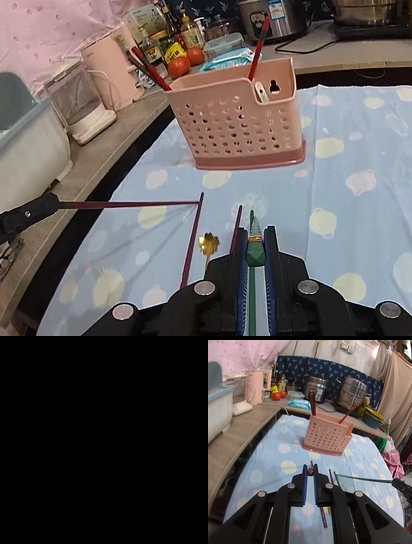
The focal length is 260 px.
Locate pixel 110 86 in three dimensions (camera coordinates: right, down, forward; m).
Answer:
(-0.307, -0.250, 0.768)

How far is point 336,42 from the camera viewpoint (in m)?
0.712

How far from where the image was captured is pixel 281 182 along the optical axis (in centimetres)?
35.6

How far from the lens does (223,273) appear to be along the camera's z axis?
8.5cm

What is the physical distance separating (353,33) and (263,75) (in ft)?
1.789

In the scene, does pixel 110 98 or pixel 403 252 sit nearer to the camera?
pixel 403 252

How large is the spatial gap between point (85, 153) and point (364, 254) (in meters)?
0.637

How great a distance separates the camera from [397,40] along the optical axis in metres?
0.592

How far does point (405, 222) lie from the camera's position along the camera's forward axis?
0.226m

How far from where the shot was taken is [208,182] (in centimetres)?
41.6

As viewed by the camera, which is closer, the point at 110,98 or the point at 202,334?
the point at 202,334

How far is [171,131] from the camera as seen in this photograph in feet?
1.987

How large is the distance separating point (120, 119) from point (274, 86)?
50.4 cm

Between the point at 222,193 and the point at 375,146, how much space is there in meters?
0.243

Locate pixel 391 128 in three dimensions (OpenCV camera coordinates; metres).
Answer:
(0.298, -0.067, 0.349)

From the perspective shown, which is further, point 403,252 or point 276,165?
point 276,165

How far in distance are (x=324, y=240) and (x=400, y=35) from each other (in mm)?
755

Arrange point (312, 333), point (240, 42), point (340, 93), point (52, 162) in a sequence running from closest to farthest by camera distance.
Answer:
point (312, 333) → point (340, 93) → point (52, 162) → point (240, 42)

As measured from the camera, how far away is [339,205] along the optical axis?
0.286 metres

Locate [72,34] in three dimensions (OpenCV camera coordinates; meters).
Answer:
(-0.523, -0.484, 0.809)

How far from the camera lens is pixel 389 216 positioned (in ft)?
0.793

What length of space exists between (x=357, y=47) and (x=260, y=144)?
538 mm

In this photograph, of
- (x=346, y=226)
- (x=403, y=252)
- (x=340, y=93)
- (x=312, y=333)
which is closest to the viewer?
(x=312, y=333)
